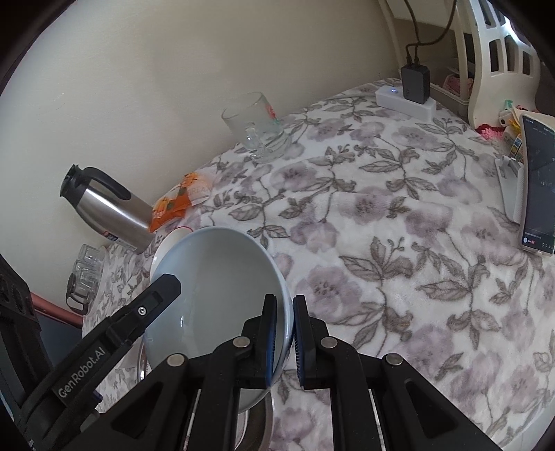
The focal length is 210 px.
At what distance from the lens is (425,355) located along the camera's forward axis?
0.510 feet

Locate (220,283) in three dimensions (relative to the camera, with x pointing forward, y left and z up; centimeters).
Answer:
(13.9, 4.2, -2.6)

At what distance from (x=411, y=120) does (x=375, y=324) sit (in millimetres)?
337

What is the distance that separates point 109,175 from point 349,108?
626 millimetres

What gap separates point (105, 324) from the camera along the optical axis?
2.62 inches

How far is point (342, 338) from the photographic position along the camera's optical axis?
0.665 ft

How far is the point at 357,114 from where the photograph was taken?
1.091 feet

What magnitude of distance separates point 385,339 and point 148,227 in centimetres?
51.5

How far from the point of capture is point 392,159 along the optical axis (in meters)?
0.262

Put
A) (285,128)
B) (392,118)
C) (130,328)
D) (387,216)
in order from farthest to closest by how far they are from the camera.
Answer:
1. (285,128)
2. (392,118)
3. (387,216)
4. (130,328)

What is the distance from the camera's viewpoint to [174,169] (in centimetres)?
49.9

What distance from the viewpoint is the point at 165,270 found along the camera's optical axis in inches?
5.46

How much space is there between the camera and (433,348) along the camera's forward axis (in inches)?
6.09

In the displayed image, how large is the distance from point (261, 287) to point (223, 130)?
0.466 m

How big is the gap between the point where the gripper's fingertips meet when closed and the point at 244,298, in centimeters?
2.5

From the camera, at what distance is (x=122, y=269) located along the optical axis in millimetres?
481

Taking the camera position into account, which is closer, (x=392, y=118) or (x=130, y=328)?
(x=130, y=328)

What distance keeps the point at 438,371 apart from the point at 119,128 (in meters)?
0.716

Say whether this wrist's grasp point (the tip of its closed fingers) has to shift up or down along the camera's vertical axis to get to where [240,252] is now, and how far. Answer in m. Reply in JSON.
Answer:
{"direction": "up", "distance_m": 0.032}

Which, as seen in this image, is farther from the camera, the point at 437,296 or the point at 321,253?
the point at 321,253

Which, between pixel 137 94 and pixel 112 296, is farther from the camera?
pixel 112 296

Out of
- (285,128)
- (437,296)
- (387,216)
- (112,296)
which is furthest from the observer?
(112,296)

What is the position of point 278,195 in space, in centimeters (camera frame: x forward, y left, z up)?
(32.2, 0.5, 7.5)

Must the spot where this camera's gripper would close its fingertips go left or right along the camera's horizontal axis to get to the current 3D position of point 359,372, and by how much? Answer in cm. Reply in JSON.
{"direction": "right", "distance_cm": 2.4}

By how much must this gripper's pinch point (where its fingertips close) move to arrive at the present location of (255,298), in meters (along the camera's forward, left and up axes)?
(-0.002, 0.017, 0.003)

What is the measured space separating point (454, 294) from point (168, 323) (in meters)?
0.266

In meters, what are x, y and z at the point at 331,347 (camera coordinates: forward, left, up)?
(0.072, -0.018, -0.038)
